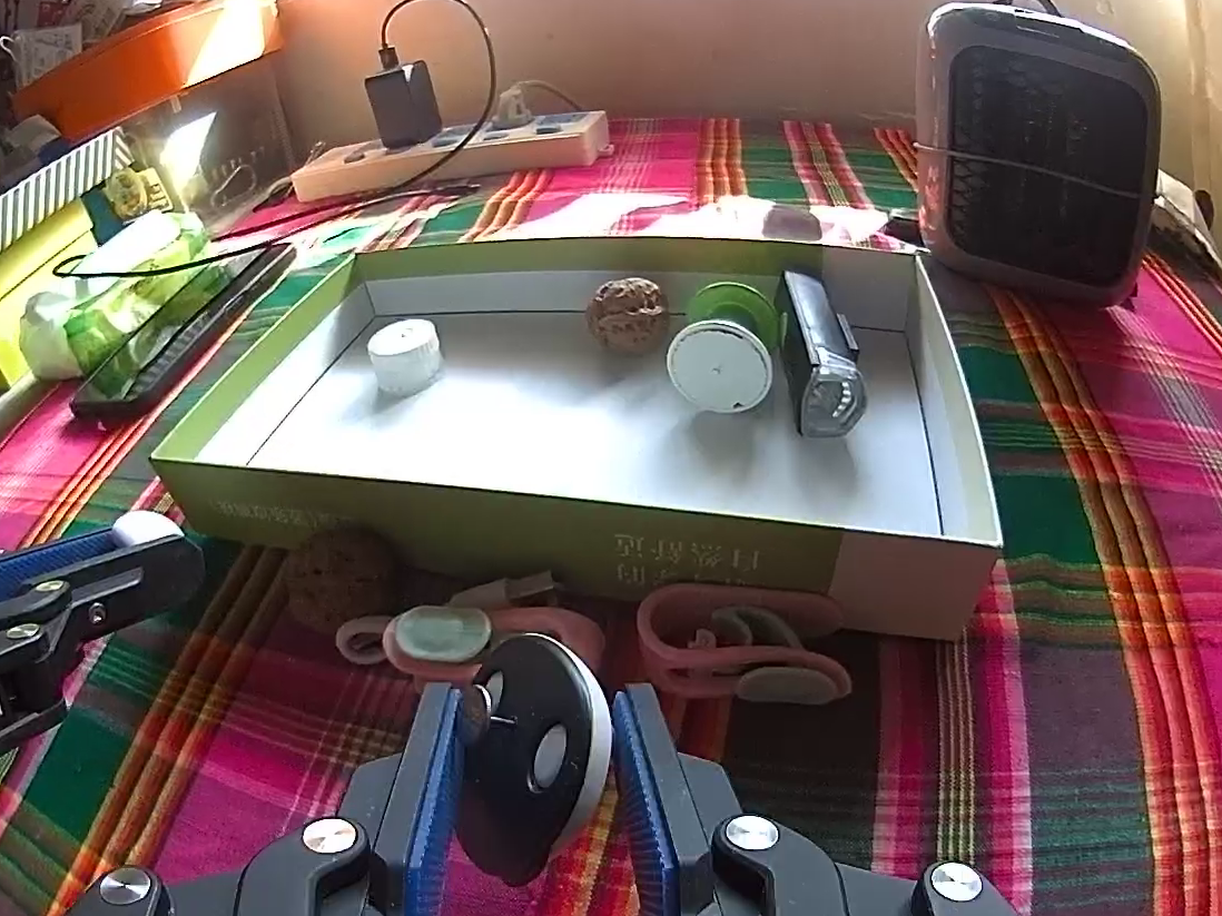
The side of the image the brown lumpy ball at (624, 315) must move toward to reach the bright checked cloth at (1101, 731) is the right.
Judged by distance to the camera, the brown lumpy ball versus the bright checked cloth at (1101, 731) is farther.
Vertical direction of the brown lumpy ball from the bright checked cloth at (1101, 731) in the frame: up
